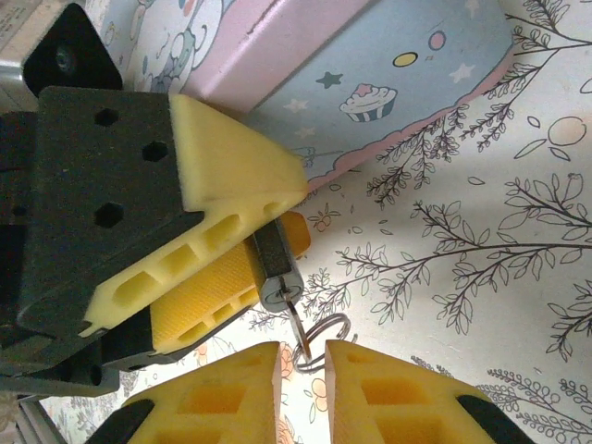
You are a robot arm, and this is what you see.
**Question:** Is the camera more than 4 cm away from the padlock seen at (275, 266)?
**Answer:** Yep.

**Question:** Range to the spot at pixel (201, 218)?
**Answer:** 7.9 cm.

**Question:** Of the spot at pixel (61, 290) and the spot at pixel (548, 129), which is a longer way from the camera?
**Answer:** The spot at pixel (548, 129).

**Question:** Is the spot at pixel (341, 26) at less than 10 cm from the camera?
**Answer:** Yep.

**Question:** Estimate the camera's range to the spot at pixel (113, 227).
**Answer:** 7.2 cm.

**Question:** quick check: the spot at pixel (89, 131) or the spot at pixel (548, 242) closer to cam?
**Answer:** The spot at pixel (89, 131).

**Question:** The spot at pixel (548, 242) from the padlock seen at (275, 266), distance?
**Answer:** 8.0 cm.

